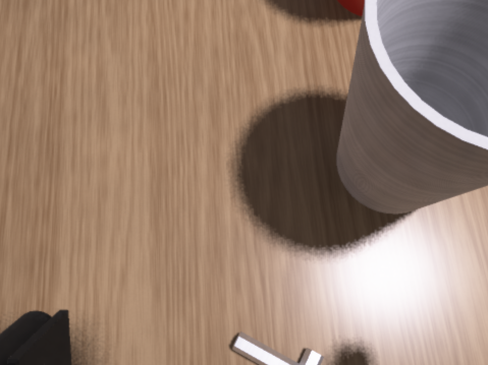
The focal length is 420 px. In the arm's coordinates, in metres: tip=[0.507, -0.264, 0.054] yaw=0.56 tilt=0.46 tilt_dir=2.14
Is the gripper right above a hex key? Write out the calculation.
Hex key: at (280, 361)
Going straight down, the gripper lands at: (281, 333)
Gap right in the image: about -0.001 m
Gap up in the image: about -0.010 m
Image right, in the arm's axes = (cos(yaw), sin(yaw)) = (cos(0.56), sin(0.56)) = (0.847, 0.531)
Image up, in the arm's axes = (-sin(yaw), cos(yaw)) = (-0.531, 0.847)
Move = gap right * image right + gap up * image up = -0.001 * (0.847, 0.531) + (-0.010) * (-0.531, 0.847) = (0.004, -0.009) m
Target = tip + move = (0.507, -0.264) + (0.004, -0.009) = (0.511, -0.273) m
Distance to move = sqrt(0.004^2 + (-0.009)^2) = 0.010 m
Lined up (within 0.02 m)? 0.010 < 0.02, so yes
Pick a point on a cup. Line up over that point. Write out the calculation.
Cup: at (468, 63)
Going straight down, the gripper lands at: (281, 333)
Gap right in the image: about 0.071 m
Gap up in the image: about 0.105 m
Image right, in the arm's axes = (cos(yaw), sin(yaw)) = (cos(0.56), sin(0.56)) = (0.847, 0.531)
Image up, in the arm's axes = (-sin(yaw), cos(yaw)) = (-0.531, 0.847)
Move = gap right * image right + gap up * image up = 0.071 * (0.847, 0.531) + 0.105 * (-0.531, 0.847) = (0.004, 0.127) m
Target = tip + move = (0.507, -0.264) + (0.004, 0.127) = (0.511, -0.137) m
Distance to move = sqrt(0.004^2 + 0.127^2) = 0.127 m
Already lined up (within 0.02 m)? 0.127 >= 0.02, so no
